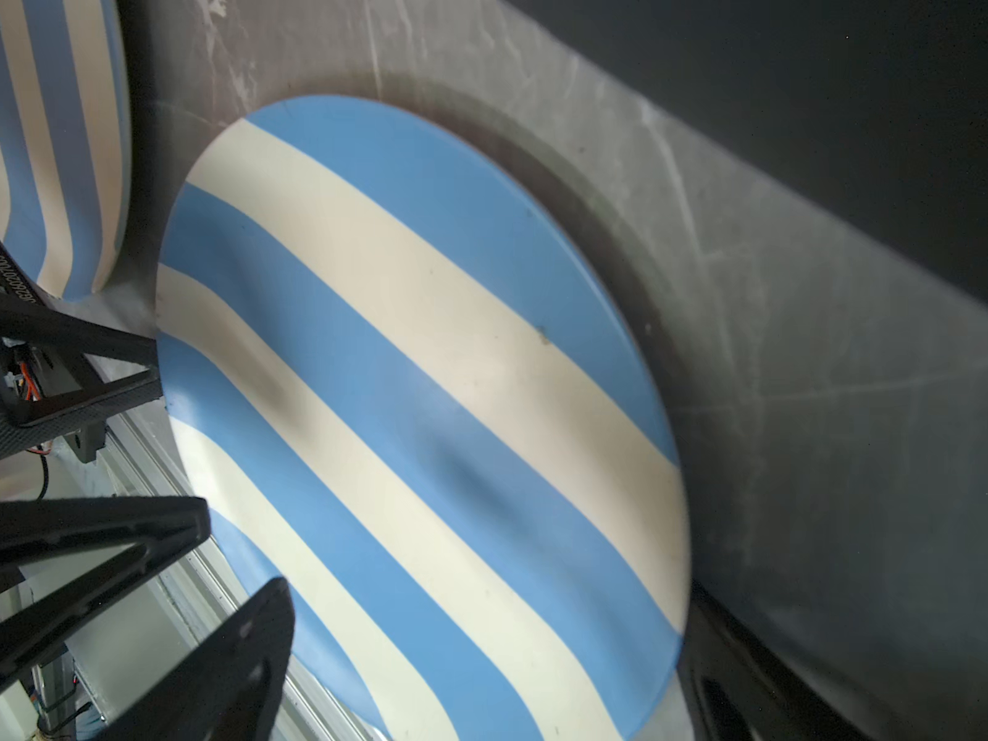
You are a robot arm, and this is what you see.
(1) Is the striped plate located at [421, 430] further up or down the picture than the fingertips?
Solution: Up.
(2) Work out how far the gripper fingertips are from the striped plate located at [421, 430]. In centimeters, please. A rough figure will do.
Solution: 4 centimetres.
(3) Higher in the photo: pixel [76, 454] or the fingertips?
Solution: Pixel [76, 454].
